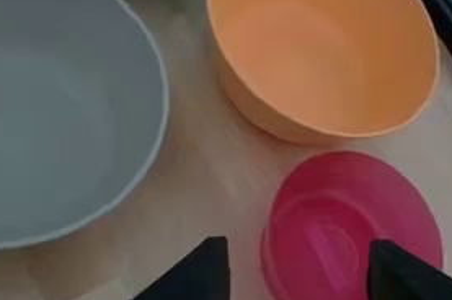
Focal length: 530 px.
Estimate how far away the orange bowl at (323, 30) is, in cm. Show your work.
True size ≈ 15.1 cm
Edges: (221, 49), (424, 10)
Apparent size = √((424 - 221)² + (49 - 10)²) = 207 px
Distance from the camera = focal length · true size / apparent size = 530 · 15.1 / 207 = 38.7 cm
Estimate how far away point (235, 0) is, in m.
0.389
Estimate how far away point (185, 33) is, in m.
0.388
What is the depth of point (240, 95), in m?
0.339
